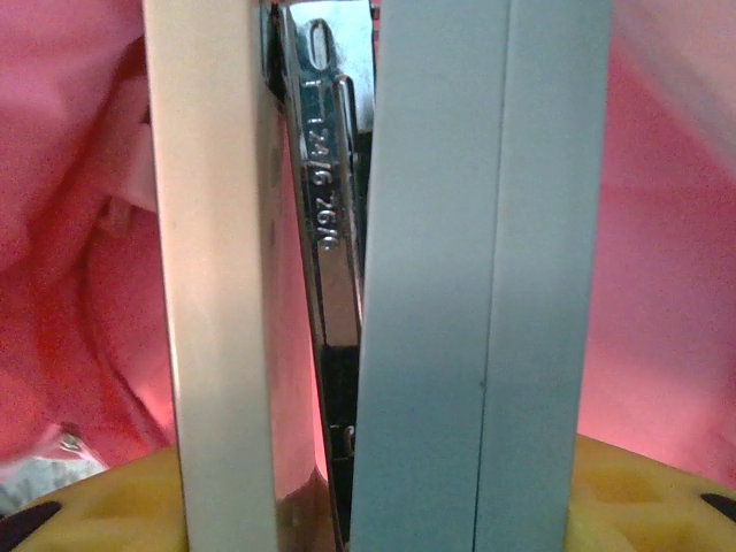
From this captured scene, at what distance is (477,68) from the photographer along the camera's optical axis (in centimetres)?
5.2

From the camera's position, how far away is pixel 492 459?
54mm

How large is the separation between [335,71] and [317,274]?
29mm

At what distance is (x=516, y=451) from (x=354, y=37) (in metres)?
0.06

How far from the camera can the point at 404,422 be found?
2.15 inches

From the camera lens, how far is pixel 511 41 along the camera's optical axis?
2.02 inches

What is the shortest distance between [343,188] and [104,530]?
0.06 m

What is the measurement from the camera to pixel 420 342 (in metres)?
0.05

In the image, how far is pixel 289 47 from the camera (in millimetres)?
62

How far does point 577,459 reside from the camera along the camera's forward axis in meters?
0.07

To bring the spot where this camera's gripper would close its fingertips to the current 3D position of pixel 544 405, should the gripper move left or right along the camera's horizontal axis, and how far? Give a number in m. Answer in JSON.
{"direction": "right", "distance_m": 0.020}

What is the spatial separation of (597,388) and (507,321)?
0.17m

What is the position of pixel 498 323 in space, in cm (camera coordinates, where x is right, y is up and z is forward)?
(1.5, -0.6, 5.3)

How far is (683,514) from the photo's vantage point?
57mm

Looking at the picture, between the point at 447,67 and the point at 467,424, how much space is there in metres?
0.04

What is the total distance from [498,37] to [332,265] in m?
0.04

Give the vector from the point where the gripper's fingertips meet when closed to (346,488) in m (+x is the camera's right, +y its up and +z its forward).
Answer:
(-0.005, 0.001, -0.021)

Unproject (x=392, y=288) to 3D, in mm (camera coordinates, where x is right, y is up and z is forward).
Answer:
(3, -1, 54)

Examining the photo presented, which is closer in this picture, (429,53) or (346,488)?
(429,53)

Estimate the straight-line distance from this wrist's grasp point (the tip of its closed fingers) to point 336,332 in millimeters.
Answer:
36

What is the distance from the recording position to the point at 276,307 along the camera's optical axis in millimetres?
61

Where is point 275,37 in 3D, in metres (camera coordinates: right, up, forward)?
(-0.013, 0.033, 0.061)
